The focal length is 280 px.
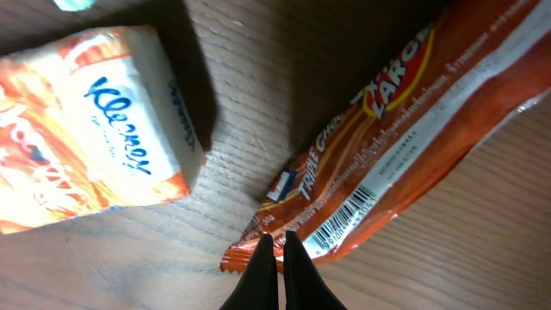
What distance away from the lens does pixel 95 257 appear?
0.146m

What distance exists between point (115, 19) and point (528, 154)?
0.557 feet

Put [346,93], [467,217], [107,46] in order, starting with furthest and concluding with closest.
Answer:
[467,217] > [346,93] > [107,46]

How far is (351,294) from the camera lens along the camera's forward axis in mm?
166

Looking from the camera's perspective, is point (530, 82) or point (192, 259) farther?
point (192, 259)

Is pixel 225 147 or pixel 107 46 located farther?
pixel 225 147

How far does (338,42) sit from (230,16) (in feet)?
0.122

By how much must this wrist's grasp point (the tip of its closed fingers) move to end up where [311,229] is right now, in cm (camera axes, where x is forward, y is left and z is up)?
(0.5, -1.4, 0.8)

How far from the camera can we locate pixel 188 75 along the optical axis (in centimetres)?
10.0

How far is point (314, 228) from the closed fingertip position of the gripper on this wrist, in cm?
1.8

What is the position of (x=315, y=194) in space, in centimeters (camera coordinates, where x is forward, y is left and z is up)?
(10.1, -1.5, -1.4)

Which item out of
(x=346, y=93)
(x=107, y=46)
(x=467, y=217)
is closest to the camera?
(x=107, y=46)

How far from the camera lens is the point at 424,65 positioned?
79mm

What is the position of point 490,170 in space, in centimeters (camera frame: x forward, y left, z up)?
(12.3, -9.7, -0.8)

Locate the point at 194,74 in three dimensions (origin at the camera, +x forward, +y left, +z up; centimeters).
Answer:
(10.0, 2.8, 2.8)

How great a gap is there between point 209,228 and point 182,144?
0.062 m

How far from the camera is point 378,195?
0.289 feet

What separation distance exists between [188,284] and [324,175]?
0.111 m

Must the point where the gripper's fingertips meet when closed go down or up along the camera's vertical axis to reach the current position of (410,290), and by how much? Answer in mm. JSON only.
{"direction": "down", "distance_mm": 47}

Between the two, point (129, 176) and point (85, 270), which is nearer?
point (129, 176)

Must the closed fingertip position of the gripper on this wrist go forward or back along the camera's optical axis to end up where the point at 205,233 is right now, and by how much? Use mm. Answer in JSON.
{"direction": "forward", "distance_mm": 44}

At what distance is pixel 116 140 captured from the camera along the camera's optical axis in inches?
3.09

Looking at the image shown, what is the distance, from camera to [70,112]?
0.244ft

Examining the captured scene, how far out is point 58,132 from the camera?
7.7 centimetres

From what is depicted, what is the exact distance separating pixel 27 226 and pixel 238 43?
0.096m

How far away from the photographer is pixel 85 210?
9.3 centimetres

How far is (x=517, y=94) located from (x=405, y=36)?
0.037 m
